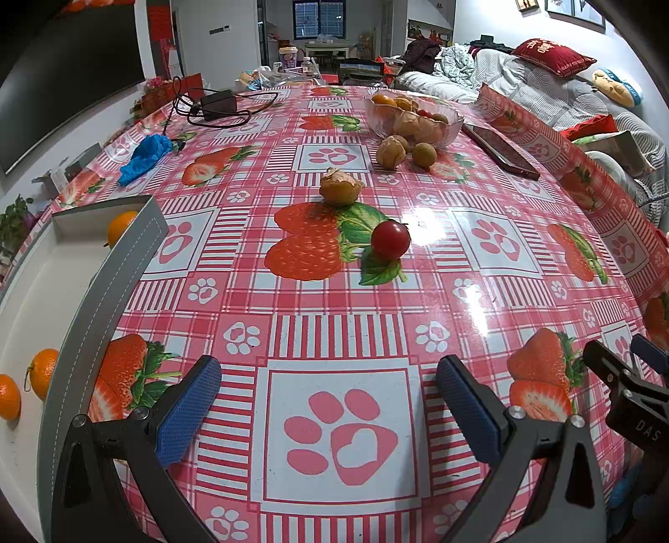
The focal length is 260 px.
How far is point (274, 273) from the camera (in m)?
0.146
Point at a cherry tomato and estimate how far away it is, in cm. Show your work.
Pixel: (391, 239)
Edges: (373, 250), (408, 229)
Span in pixels = sqrt((408 - 373)^2 + (250 - 229)^2) = 41 px
Physical span: about 2.4 cm
Distance = focal length * physical span / span in pixels = 260 * 2.4 / 41 = 15.2 cm
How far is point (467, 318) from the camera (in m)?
0.127
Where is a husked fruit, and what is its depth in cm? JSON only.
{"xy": [341, 186], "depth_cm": 16.8}
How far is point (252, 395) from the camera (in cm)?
10.4
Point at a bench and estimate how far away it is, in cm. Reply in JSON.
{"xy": [335, 334], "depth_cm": 12.3}
